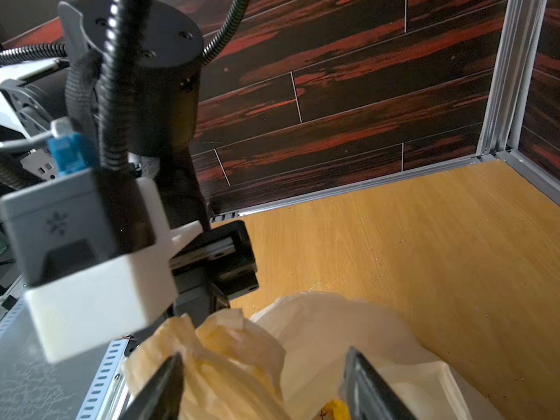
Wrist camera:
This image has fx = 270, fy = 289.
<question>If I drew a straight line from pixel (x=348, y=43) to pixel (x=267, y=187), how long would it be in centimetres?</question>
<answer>36.8 cm</answer>
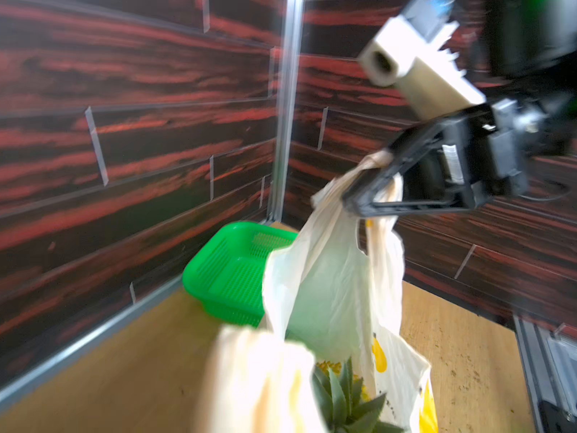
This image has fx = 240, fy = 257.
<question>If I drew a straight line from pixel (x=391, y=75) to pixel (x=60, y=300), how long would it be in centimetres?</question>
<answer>54.7 cm</answer>
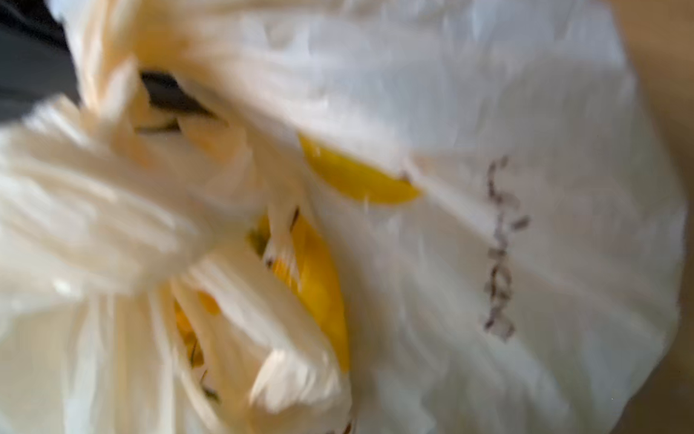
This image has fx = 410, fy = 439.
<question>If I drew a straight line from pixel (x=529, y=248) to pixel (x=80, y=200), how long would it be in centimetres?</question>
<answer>11.8 cm</answer>
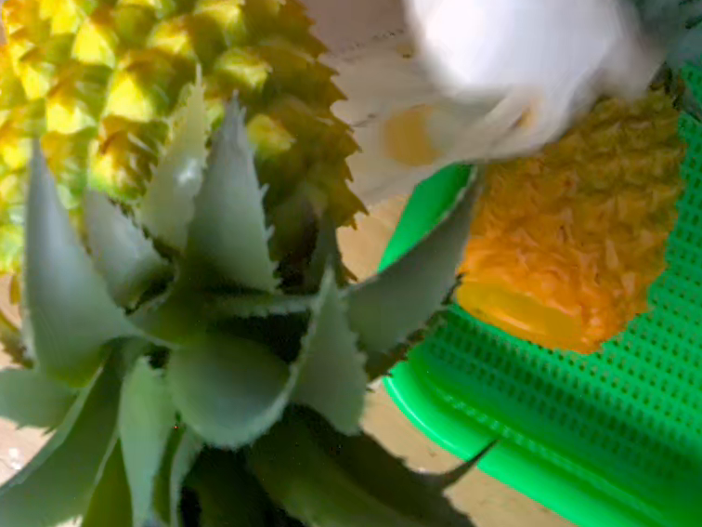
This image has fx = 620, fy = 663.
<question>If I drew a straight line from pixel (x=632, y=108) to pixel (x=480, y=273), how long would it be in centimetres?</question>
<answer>11.6 cm</answer>
